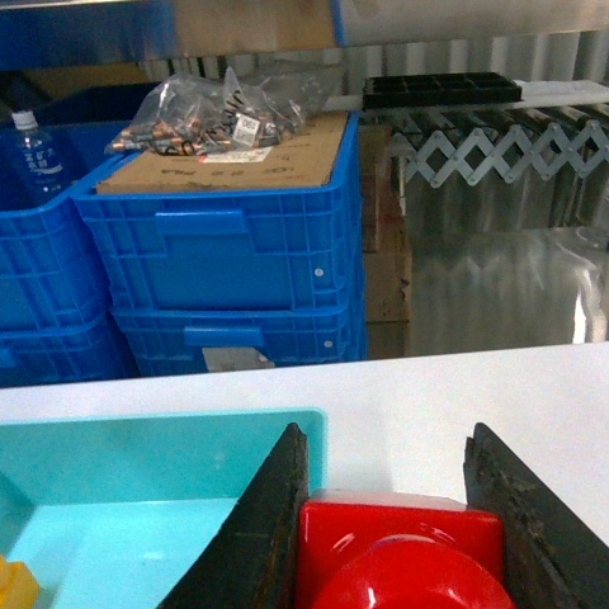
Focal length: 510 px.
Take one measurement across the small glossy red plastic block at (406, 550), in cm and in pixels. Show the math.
True size ≈ 3.2 cm
Endpoints: (298, 550), (503, 550)
Apparent size = 503 - 298 = 205 px
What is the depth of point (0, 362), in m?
0.644
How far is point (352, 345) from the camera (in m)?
0.730
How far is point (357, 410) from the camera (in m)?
0.556
